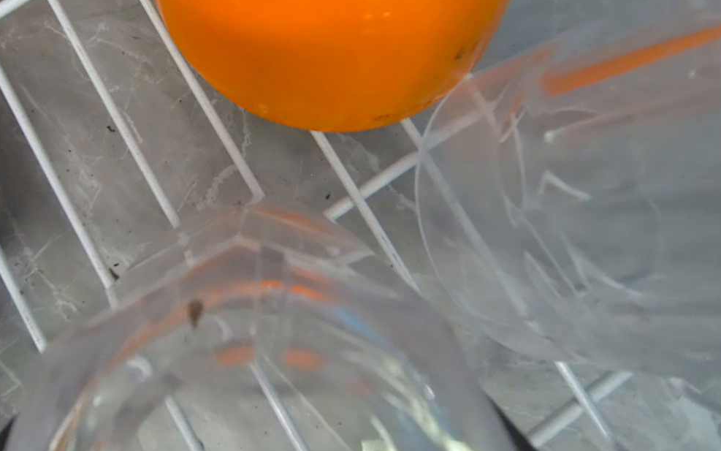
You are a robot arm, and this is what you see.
pixel (581, 399) distance to camera (centimeters) ... 20
pixel (92, 160) depth (from camera) (centimeters) ... 16
pixel (72, 74) observed depth (centimeters) ... 16
